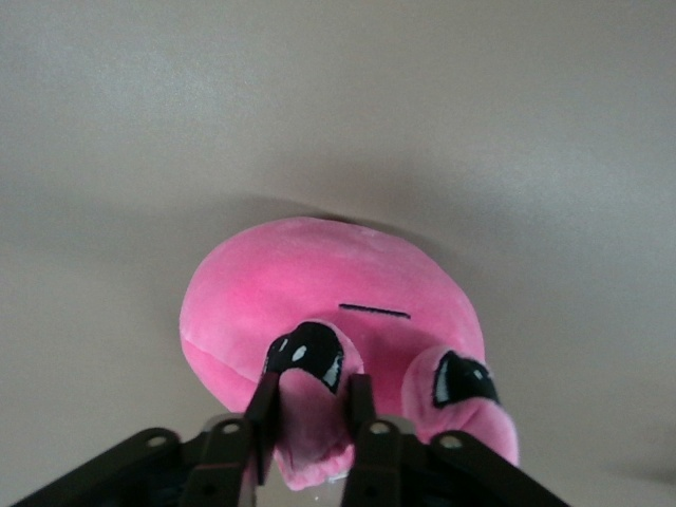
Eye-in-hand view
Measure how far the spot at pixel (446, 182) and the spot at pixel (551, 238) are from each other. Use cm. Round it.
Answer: The distance separating the spot at pixel (446, 182) and the spot at pixel (551, 238) is roughly 10 cm.
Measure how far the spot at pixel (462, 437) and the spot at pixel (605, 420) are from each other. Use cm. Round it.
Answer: The distance separating the spot at pixel (462, 437) and the spot at pixel (605, 420) is roughly 37 cm.
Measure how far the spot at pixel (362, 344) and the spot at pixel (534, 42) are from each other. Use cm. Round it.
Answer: The distance separating the spot at pixel (362, 344) and the spot at pixel (534, 42) is roughly 25 cm.
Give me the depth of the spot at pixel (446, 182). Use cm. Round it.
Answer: The range from the camera to the spot at pixel (446, 182) is 31 cm.
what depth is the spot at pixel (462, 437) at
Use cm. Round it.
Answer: Looking through the camera, the spot at pixel (462, 437) is about 11 cm away.
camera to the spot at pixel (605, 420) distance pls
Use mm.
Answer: The z-distance from the camera to the spot at pixel (605, 420) is 387 mm.
